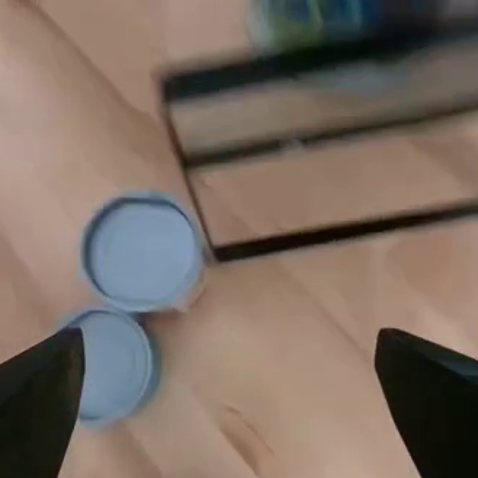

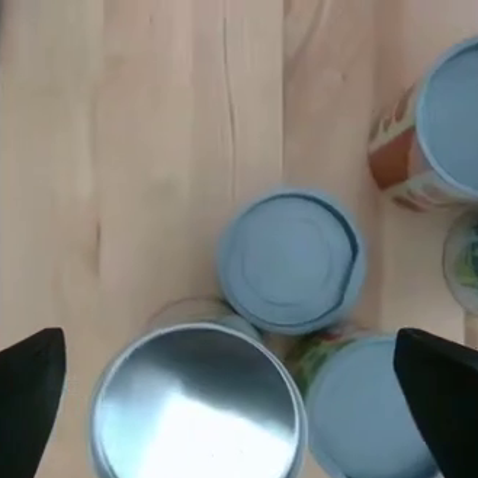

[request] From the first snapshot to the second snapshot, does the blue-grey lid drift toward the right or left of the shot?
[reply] Right
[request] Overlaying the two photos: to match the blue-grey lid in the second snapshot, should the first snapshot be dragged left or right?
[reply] Right
